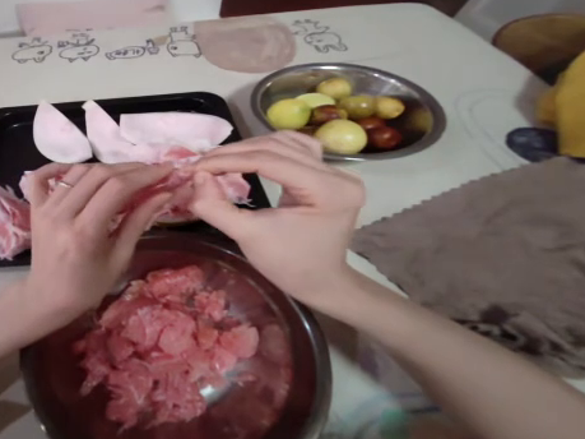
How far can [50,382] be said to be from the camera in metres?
0.294

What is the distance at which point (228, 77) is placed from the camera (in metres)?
0.581

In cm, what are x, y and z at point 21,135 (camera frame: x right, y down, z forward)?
(-31.8, -12.9, 41.6)

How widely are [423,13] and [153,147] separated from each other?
61.7 centimetres

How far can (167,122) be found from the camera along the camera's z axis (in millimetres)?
460

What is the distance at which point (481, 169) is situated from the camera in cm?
58.7

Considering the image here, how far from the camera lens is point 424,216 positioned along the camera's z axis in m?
0.527

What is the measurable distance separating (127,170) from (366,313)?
0.553ft

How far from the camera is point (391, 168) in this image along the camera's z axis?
21.92 inches

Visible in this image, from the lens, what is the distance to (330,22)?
0.709m

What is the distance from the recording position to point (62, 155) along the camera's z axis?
41.4 cm

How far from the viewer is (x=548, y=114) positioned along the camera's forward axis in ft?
2.150

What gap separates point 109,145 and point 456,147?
41.0 cm

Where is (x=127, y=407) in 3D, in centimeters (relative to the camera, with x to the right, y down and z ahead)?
(-12.4, 19.3, 33.0)

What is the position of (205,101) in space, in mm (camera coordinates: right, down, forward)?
(-94, -194, 498)
